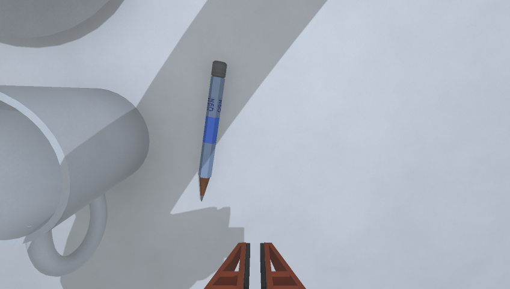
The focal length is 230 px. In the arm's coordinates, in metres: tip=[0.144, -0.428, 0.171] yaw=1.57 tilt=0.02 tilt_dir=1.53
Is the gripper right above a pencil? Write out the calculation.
Pencil: at (211, 123)
Going straight down, the gripper lands at: (253, 185)
Offset right in the image ~ -0.029 m
Offset up in the image ~ 0.049 m
Image right, in the arm's axes = (cos(yaw), sin(yaw)) = (cos(1.57), sin(1.57)) = (0.001, 1.000)
Image up, in the arm's axes = (-sin(yaw), cos(yaw)) = (-1.000, 0.001)
Move = offset right * image right + offset up * image up = -0.029 * (0.001, 1.000) + 0.049 * (-1.000, 0.001) = (-0.049, -0.029) m
New position = tip + move = (0.144, -0.428) + (-0.049, -0.029) = (0.095, -0.457) m
Distance to move = sqrt((-0.049)**2 + (-0.029)**2) = 0.057 m
Lined up (within 0.02 m)? 0.057 >= 0.02, so no
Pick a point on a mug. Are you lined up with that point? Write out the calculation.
Mug: at (86, 155)
Going straight down, the gripper lands at: (253, 185)
Offset right in the image ~ -0.076 m
Offset up in the image ~ 0.042 m
Image right, in the arm's axes = (cos(yaw), sin(yaw)) = (cos(1.57), sin(1.57)) = (0.001, 1.000)
Image up, in the arm's axes = (-sin(yaw), cos(yaw)) = (-1.000, 0.001)
Move = offset right * image right + offset up * image up = -0.076 * (0.001, 1.000) + 0.042 * (-1.000, 0.001) = (-0.042, -0.076) m
New position = tip + move = (0.144, -0.428) + (-0.042, -0.076) = (0.102, -0.504) m
Distance to move = sqrt((-0.042)**2 + (-0.076)**2) = 0.087 m
Lined up (within 0.02 m)? 0.087 >= 0.02, so no
